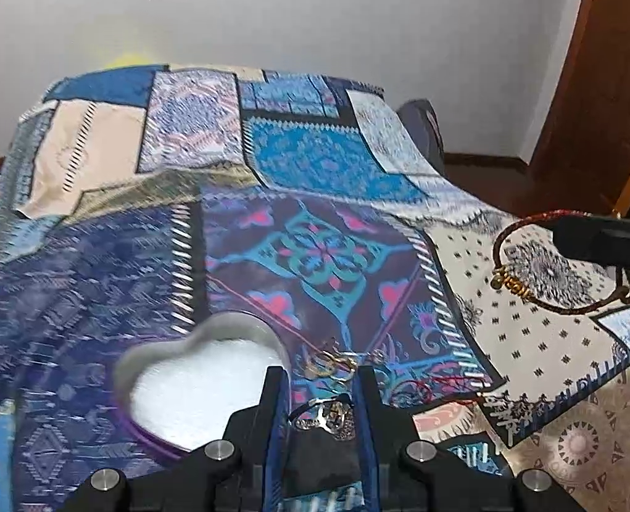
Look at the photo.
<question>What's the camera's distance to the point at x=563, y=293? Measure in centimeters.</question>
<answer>About 28.3 centimeters</answer>
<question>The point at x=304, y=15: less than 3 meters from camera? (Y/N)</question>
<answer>Y</answer>
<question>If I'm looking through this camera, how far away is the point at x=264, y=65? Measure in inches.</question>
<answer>About 53.0 inches</answer>
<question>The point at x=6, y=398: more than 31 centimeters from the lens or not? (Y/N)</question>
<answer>N</answer>
